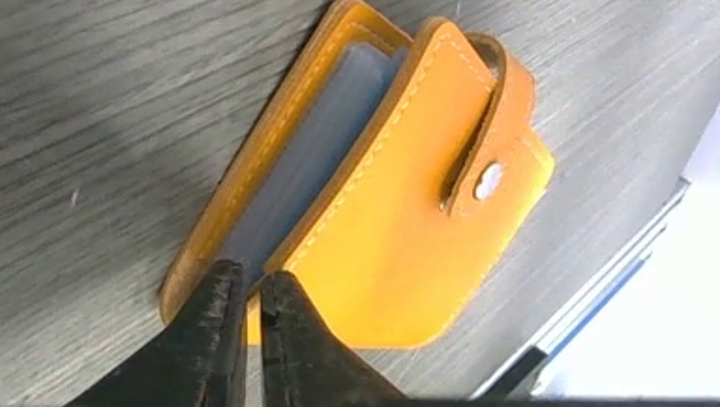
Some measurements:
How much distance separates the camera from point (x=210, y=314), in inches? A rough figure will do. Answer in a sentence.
Looking through the camera, point (x=210, y=314) is about 4 inches away.

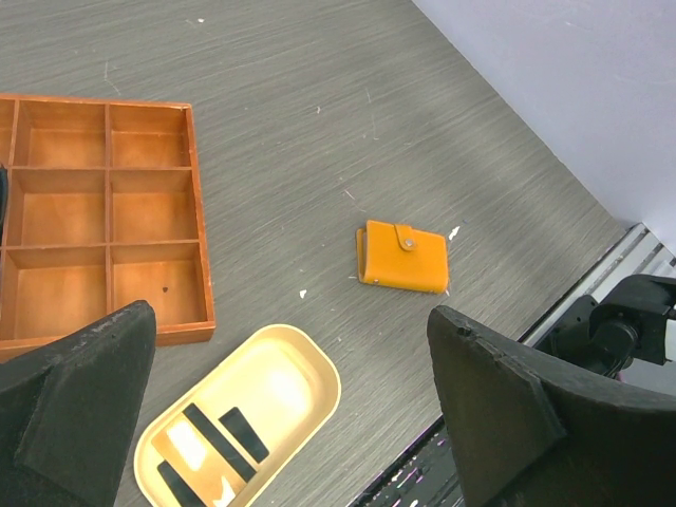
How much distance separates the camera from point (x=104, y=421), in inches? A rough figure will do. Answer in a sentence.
Looking through the camera, point (x=104, y=421) is about 4 inches away.

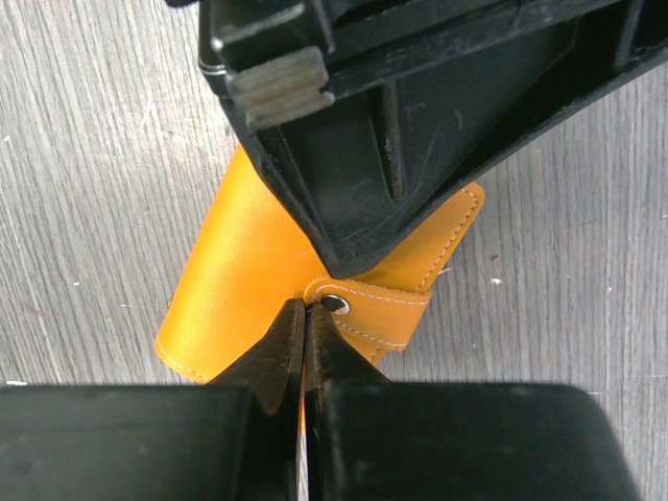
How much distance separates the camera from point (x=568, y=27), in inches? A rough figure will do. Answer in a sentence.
Looking through the camera, point (x=568, y=27) is about 3 inches away.

